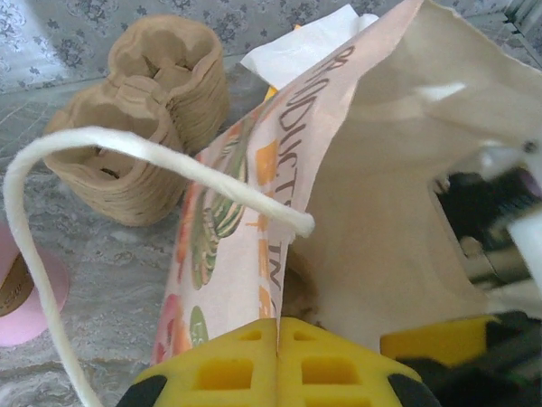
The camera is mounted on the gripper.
**camera to the point at column 42, row 199 longer than camera to the point at column 199, row 113? Answer yes or no.**
yes

**Along the viewing direction, how far away is the point at column 70, row 154 in m?**
0.345 m.

**Checking: how far is the point at column 262, row 299 from my camera right now in m?**
Its depth is about 0.095 m.

**Estimate the distance from the camera to the point at column 285, row 231. In m, please.**
About 0.088 m.

**Give me the direct distance from the point at column 285, row 231 to the point at column 199, row 113. In m, please.**
About 0.320 m, straight-line.

